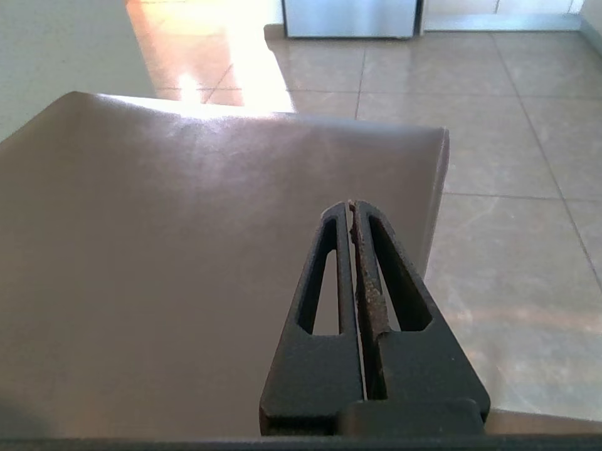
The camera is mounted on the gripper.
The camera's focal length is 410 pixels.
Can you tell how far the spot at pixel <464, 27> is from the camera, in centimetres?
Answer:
Maybe 189.5 cm.
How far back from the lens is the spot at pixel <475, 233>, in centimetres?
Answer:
It's roughly 100.1 cm from the lens.
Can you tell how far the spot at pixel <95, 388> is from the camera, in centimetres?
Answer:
Depth: 19.8 cm.
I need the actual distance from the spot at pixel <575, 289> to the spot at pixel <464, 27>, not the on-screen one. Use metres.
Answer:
Best guess: 1.528 m.
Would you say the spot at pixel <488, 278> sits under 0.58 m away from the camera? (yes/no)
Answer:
no
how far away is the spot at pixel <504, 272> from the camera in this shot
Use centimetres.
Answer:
The camera is 90.6 cm from the spot at pixel <504, 272>.
